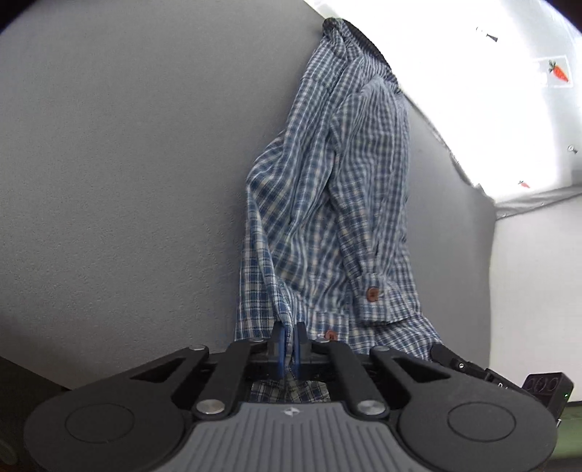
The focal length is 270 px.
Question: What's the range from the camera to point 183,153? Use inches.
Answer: 7.5 inches

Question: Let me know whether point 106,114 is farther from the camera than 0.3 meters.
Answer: No

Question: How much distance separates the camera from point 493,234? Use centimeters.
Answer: 78.5 centimeters

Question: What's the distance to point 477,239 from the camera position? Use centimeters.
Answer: 71.1 centimeters

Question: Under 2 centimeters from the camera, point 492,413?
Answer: No

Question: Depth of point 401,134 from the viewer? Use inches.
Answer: 13.2 inches

